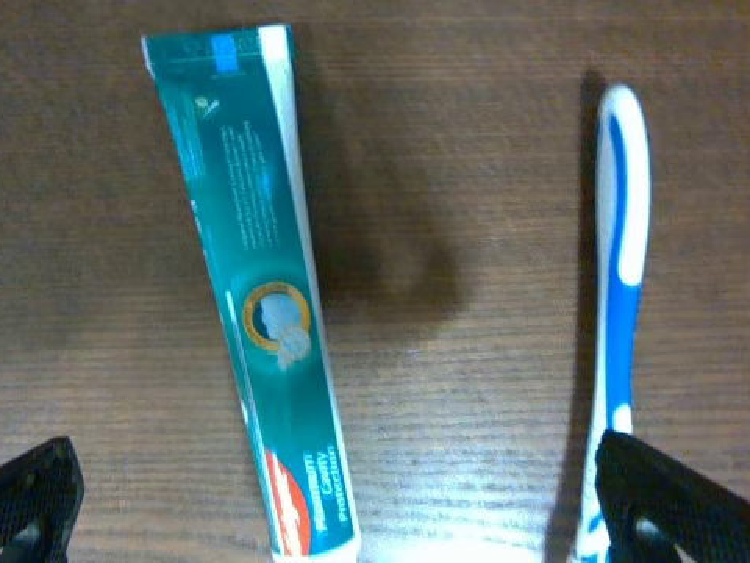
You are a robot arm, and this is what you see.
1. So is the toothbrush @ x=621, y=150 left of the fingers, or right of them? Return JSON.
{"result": "right"}
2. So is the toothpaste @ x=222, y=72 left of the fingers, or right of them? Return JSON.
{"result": "left"}
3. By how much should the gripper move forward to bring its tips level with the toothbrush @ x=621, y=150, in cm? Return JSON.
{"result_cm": 5.5}
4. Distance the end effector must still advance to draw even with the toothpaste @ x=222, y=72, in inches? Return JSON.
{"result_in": 2.3}
